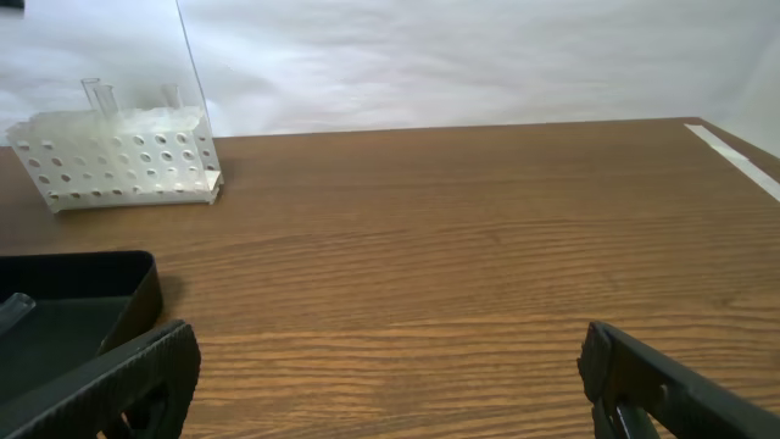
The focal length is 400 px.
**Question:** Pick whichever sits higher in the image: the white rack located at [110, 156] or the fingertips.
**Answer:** the white rack located at [110, 156]

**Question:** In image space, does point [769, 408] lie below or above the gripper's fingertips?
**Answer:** below

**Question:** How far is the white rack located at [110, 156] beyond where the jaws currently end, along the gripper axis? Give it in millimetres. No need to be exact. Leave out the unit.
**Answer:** 314

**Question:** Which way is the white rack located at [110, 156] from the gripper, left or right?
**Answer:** left

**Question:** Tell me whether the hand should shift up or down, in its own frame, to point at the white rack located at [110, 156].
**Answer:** down

